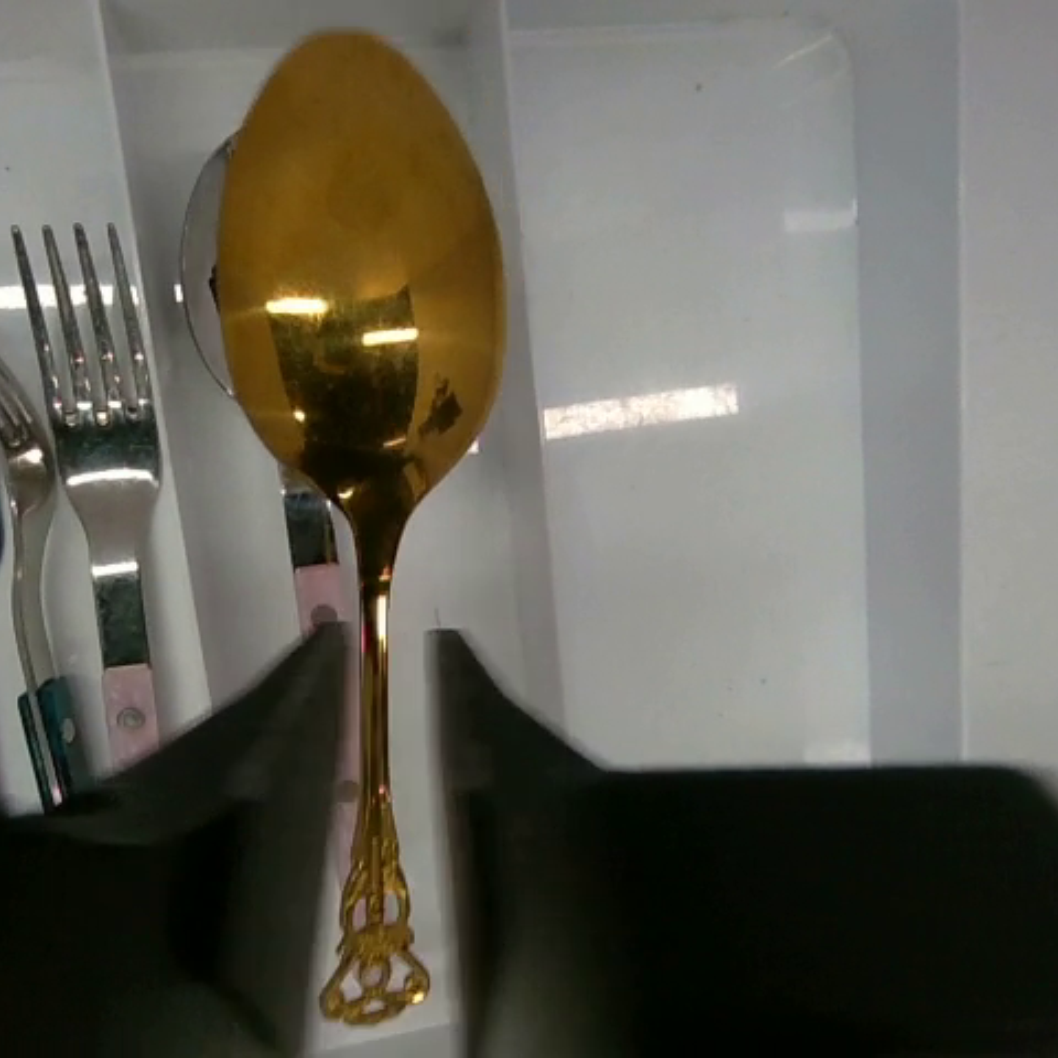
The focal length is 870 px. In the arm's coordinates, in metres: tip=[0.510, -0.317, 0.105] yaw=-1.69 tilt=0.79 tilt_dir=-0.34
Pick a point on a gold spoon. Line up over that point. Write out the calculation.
Gold spoon: pixel (360, 289)
Spot straight below the gripper: (348, 584)
Offset right in the picture ≈ -0.007 m
Offset up in the picture ≈ 0.057 m
Picture right, in the arm's axes = (cos(yaw), sin(yaw)) = (cos(-1.69), sin(-1.69)) = (-0.119, -0.993)
Picture up, in the arm's axes = (-sin(yaw), cos(yaw)) = (0.993, -0.119)
Move = offset right · picture right + offset up · picture up = -0.007 · (-0.119, -0.993) + 0.057 · (0.993, -0.119) = (0.057, 0.000) m
Goal = tip + move = (0.510, -0.317) + (0.057, 0.000) = (0.567, -0.317) m
Length of the move = √(0.057² + 0.000²) = 0.057 m
Lined up already (within 0.02 m)? 0.057 ≥ 0.02, so no
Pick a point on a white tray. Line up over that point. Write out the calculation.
White tray: pixel (904, 333)
Spot straight below the gripper: (348, 584)
Offset right in the picture ≈ 0.151 m
Offset up in the picture ≈ 0.063 m
Picture right, in the arm's axes = (cos(yaw), sin(yaw)) = (cos(-1.69), sin(-1.69)) = (-0.119, -0.993)
Picture up, in the arm's axes = (-sin(yaw), cos(yaw)) = (0.993, -0.119)
Move = offset right · picture right + offset up · picture up = 0.151 · (-0.119, -0.993) + 0.063 · (0.993, -0.119) = (0.045, -0.157) m
Goal = tip + move = (0.510, -0.317) + (0.045, -0.157) = (0.555, -0.474) m
Length of the move = √(0.045² + (-0.157)²) = 0.163 m
Lined up already (within 0.02 m)? 0.163 ≥ 0.02, so no
